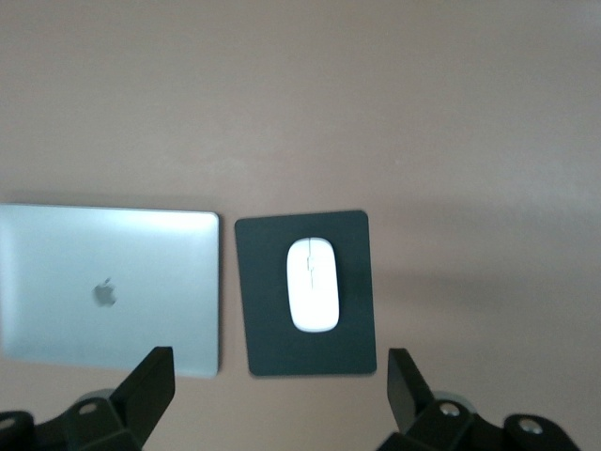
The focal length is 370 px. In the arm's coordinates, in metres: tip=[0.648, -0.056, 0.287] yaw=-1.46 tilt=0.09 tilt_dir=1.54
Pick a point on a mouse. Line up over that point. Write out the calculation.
Mouse: at (312, 260)
Spot straight below the gripper: (315, 265)
Gap right in the image ≈ -0.004 m
Gap up in the image ≈ 0.006 m
Image right, in the arm's axes = (cos(yaw), sin(yaw)) = (cos(-1.46), sin(-1.46)) = (0.111, -0.994)
Image up, in the arm's axes = (-sin(yaw), cos(yaw)) = (0.994, 0.111)
Move = gap right · image right + gap up · image up = -0.004 · (0.111, -0.994) + 0.006 · (0.994, 0.111) = (0.006, 0.005) m
New position = tip + move = (0.648, -0.056) + (0.006, 0.005) = (0.654, -0.051) m
Length of the move = √(0.006² + 0.005²) = 0.008 m
Lined up to begin with (within 0.02 m)? 0.008 < 0.02, so yes
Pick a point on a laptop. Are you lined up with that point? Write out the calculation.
Laptop: at (103, 286)
Spot straight below the gripper: (315, 265)
Gap right in the image ≈ -0.275 m
Gap up in the image ≈ -0.027 m
Image right, in the arm's axes = (cos(yaw), sin(yaw)) = (cos(-1.46), sin(-1.46)) = (0.111, -0.994)
Image up, in the arm's axes = (-sin(yaw), cos(yaw)) = (0.994, 0.111)
Move = gap right · image right + gap up · image up = -0.275 · (0.111, -0.994) + (-0.027) · (0.994, 0.111) = (-0.057, 0.270) m
New position = tip + move = (0.648, -0.056) + (-0.057, 0.270) = (0.591, 0.214) m
Length of the move = √((-0.057)² + 0.270²) = 0.276 m
Lined up (within 0.02 m)? 0.276 ≥ 0.02, so no
